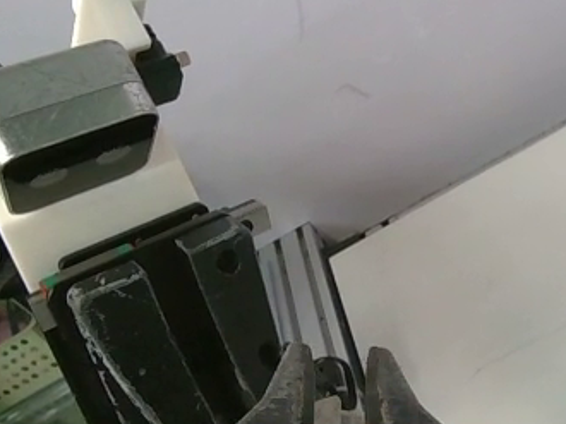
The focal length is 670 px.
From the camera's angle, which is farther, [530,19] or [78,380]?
[530,19]

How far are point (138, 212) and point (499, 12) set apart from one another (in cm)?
55.9

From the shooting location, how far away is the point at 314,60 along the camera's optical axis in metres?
0.676

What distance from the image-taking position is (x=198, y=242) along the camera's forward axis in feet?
0.667

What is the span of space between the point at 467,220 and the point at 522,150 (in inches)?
3.95

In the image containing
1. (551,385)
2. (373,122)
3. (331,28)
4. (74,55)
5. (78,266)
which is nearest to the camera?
(74,55)

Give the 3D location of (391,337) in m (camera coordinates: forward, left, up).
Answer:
(0.599, -0.100, -0.114)

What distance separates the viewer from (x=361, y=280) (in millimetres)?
673

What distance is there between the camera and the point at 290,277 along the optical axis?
734mm

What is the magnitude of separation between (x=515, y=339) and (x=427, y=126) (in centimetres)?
28.5

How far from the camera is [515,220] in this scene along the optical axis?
61.6cm

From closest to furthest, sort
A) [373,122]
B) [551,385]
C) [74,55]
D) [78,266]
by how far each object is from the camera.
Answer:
1. [74,55]
2. [78,266]
3. [551,385]
4. [373,122]

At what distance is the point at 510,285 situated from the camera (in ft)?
1.854

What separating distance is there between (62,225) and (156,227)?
2.8 cm

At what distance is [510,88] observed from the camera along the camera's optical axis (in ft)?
2.347

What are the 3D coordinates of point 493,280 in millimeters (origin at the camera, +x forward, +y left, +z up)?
(581, -188, -61)

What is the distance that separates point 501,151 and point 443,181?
0.074m

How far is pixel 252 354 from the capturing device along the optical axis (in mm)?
206

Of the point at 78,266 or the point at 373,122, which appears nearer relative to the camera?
the point at 78,266

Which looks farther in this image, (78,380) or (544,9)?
(544,9)

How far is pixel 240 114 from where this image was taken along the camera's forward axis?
699mm

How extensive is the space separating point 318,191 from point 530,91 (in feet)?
0.842

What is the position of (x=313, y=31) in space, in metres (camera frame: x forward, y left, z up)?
(0.659, -0.030, 0.170)
